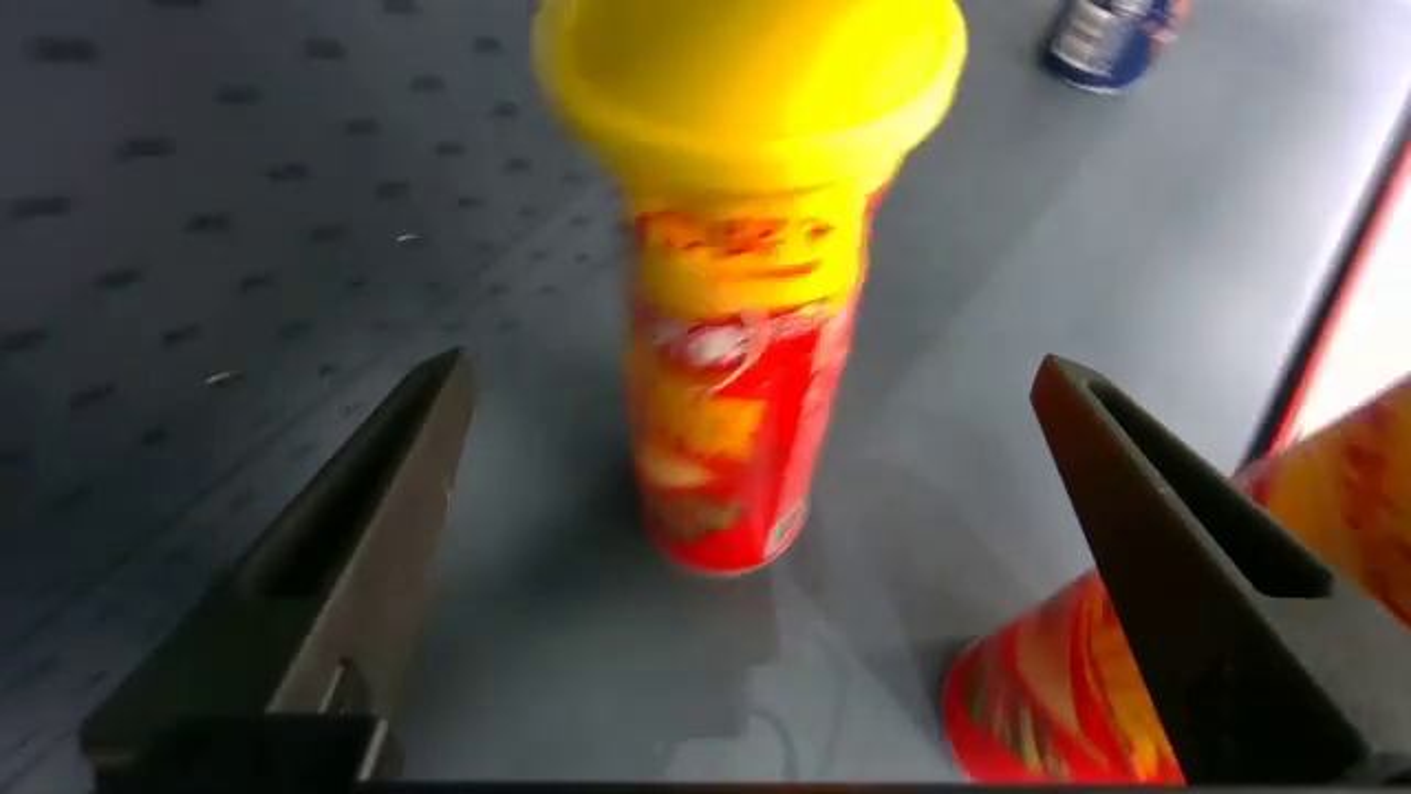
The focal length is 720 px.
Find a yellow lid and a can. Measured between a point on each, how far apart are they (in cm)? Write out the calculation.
Yellow lid: at (733, 95), depth ≈ 10.7 cm
Can: at (1110, 40), depth ≈ 39.8 cm
Offset across the image ≈ 27.4 cm
Depth offset = 39.8 - 10.7 = 29.1 cm
Straight-line distance = sqrt(offset across the image^2 + depth offset^2) = sqrt(27.4^2 + 29.1^2) = 40.0 cm
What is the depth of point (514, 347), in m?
0.336
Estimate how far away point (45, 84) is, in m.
0.162
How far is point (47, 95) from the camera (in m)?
0.163
